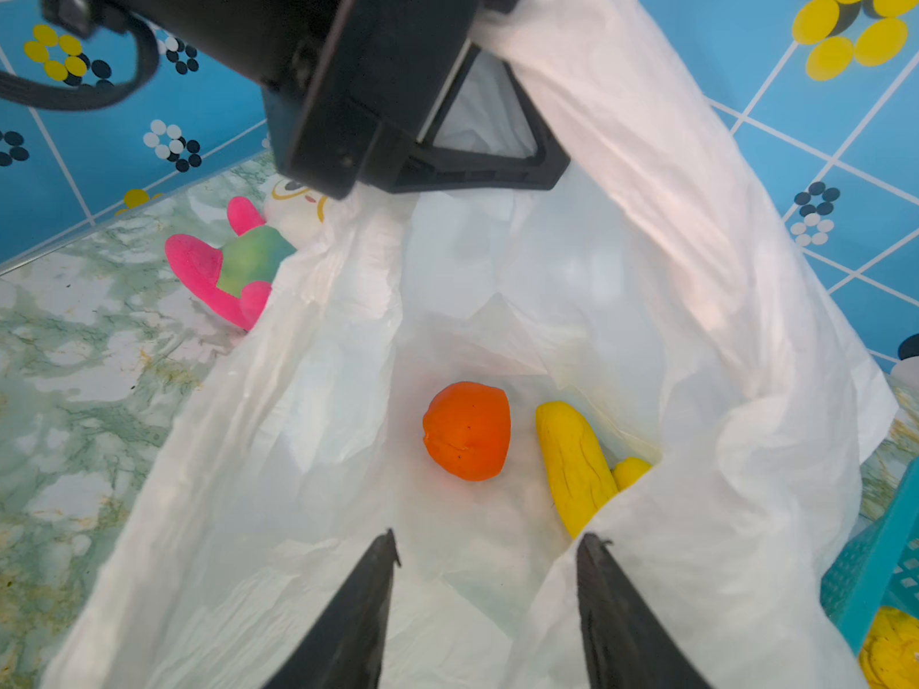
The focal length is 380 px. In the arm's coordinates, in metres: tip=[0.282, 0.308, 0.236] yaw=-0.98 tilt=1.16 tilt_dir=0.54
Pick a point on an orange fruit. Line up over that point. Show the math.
Orange fruit: at (467, 420)
Spot straight below the gripper: (439, 629)
Error right in the picture ≈ 0.011 m
Error up in the picture ≈ 0.119 m
Picture right, in the arm's axes = (cos(yaw), sin(yaw)) = (cos(-0.98), sin(-0.98)) = (0.557, -0.830)
Picture up, in the arm's axes = (-sin(yaw), cos(yaw)) = (0.830, 0.557)
Move = error right × picture right + error up × picture up = 0.011 × (0.557, -0.830) + 0.119 × (0.830, 0.557) = (0.105, 0.057) m
New position = tip + move = (0.282, 0.308) + (0.105, 0.057) = (0.387, 0.365) m
Length of the move = √(0.105² + 0.057²) = 0.119 m
Lined up to begin with (within 0.02 m)? 0.119 ≥ 0.02, so no
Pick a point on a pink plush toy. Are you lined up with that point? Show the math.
Pink plush toy: at (230, 274)
Spot straight below the gripper: (439, 629)
Error right in the picture ≈ -0.208 m
Error up in the picture ≈ 0.239 m
Picture right, in the arm's axes = (cos(yaw), sin(yaw)) = (cos(-0.98), sin(-0.98)) = (0.557, -0.830)
Picture up, in the arm's axes = (-sin(yaw), cos(yaw)) = (0.830, 0.557)
Move = error right × picture right + error up × picture up = -0.208 × (0.557, -0.830) + 0.239 × (0.830, 0.557) = (0.083, 0.306) m
New position = tip + move = (0.282, 0.308) + (0.083, 0.306) = (0.365, 0.614) m
Length of the move = √(0.083² + 0.306²) = 0.317 m
Lined up (within 0.02 m)? 0.317 ≥ 0.02, so no
